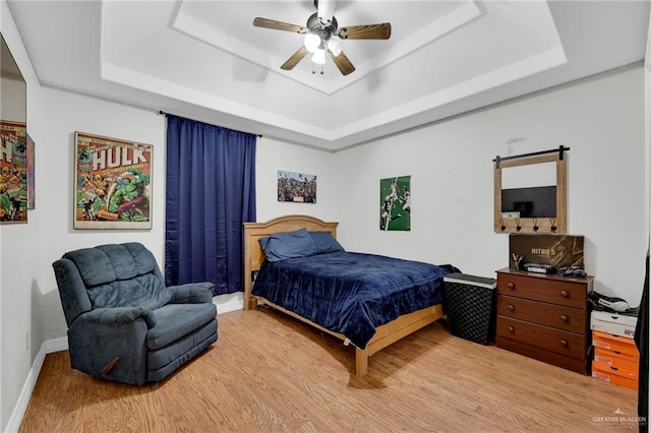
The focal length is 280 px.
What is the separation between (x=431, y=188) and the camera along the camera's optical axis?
3682mm

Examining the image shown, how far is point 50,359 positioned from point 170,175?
2.01 meters

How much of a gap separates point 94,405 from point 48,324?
1.26 meters

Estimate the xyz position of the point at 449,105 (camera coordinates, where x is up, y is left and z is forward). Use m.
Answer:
(1.24, -1.38, 3.13)

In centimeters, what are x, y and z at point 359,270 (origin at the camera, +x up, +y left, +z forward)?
(-56, -35, 288)

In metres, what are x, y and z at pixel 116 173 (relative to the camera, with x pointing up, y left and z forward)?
(0.45, 2.18, 2.93)

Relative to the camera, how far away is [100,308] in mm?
2182

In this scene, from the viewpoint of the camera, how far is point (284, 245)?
12.4 ft

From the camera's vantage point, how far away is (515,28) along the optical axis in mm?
2352

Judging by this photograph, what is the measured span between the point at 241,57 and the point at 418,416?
134 inches

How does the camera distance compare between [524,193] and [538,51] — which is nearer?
[538,51]

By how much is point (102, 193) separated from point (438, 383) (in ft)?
11.6

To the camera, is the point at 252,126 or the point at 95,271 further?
the point at 252,126

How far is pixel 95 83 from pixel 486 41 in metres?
3.59

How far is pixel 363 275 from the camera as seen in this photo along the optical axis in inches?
102

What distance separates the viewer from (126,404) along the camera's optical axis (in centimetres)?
188

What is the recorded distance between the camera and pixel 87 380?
7.03 feet

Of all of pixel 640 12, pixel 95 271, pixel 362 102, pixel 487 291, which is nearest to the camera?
pixel 640 12

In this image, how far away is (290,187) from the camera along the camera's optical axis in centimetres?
447

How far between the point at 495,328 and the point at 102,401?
3313 millimetres

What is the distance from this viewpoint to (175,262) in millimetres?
3295

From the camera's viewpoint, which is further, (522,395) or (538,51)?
(538,51)

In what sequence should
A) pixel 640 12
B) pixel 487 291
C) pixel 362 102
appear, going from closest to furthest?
1. pixel 640 12
2. pixel 487 291
3. pixel 362 102
